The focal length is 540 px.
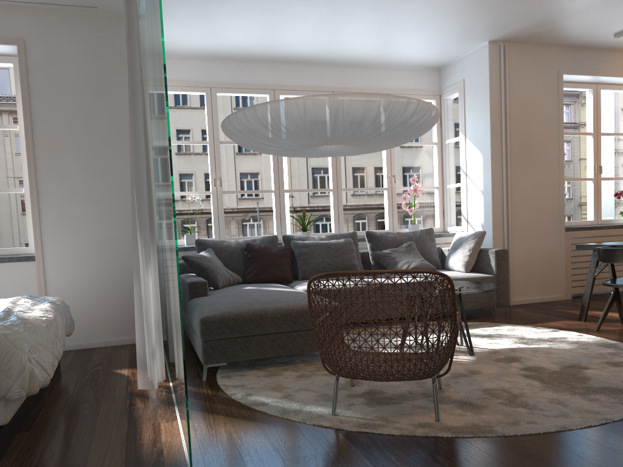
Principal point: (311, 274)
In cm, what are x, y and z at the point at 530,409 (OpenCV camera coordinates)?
(104, 64, 255)

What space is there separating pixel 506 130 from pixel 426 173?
49863 mm

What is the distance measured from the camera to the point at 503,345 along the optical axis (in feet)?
12.8

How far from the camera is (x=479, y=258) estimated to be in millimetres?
5346

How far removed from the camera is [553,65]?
5859 millimetres

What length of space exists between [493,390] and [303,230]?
3396 millimetres

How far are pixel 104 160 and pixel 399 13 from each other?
2868mm

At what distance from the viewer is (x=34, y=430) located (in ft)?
8.56

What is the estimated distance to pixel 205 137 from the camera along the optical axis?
59325 mm

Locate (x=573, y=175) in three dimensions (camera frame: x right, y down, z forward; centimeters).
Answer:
(2683, -1010, 5511)

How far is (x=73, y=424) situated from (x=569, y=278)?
5386mm

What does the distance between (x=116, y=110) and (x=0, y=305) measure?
210 centimetres

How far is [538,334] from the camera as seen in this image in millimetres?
4225

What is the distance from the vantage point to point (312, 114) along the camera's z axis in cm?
302

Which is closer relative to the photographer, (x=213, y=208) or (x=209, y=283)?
(x=209, y=283)

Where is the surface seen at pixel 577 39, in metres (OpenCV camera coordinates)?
(2.81, -2.47, 5.68)

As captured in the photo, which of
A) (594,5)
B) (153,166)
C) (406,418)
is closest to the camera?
(406,418)

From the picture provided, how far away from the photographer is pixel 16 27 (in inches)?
169

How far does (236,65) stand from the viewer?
5.76 metres

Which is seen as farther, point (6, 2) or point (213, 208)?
point (213, 208)

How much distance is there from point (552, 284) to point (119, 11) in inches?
201

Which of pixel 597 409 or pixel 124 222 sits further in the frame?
pixel 124 222

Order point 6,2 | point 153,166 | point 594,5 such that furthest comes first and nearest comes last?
point 594,5
point 6,2
point 153,166
